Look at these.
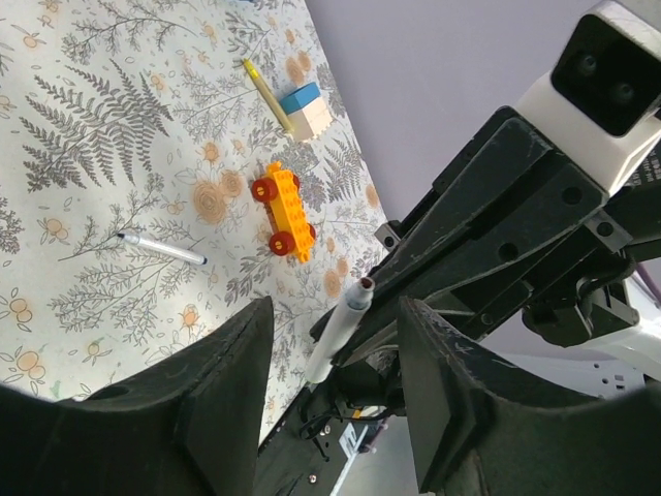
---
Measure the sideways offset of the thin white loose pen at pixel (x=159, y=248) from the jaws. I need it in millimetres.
Left 158mm.

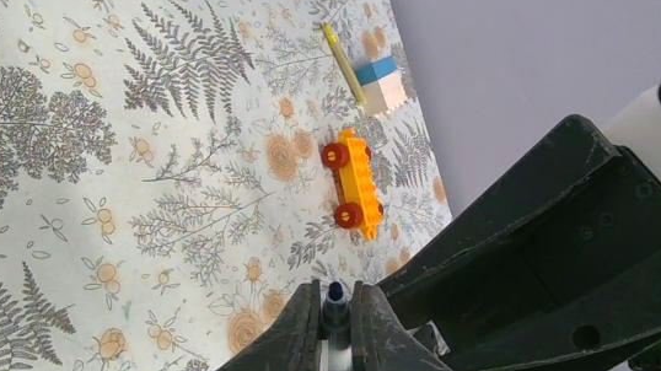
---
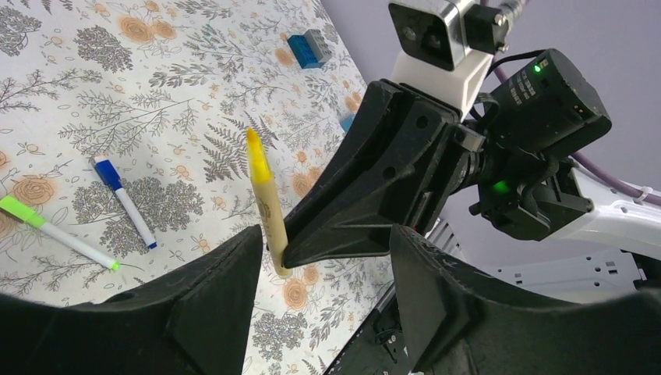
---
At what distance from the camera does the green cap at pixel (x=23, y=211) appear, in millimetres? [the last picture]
286mm.

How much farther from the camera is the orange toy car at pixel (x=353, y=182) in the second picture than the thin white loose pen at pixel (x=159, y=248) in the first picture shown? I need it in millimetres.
174mm.

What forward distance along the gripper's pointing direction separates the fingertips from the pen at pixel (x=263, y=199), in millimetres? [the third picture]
18mm.

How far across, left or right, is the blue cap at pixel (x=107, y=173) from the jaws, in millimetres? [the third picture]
Left 231mm.

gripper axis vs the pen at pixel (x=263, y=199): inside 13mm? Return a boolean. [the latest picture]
False

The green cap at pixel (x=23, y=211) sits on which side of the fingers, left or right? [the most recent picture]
Left.

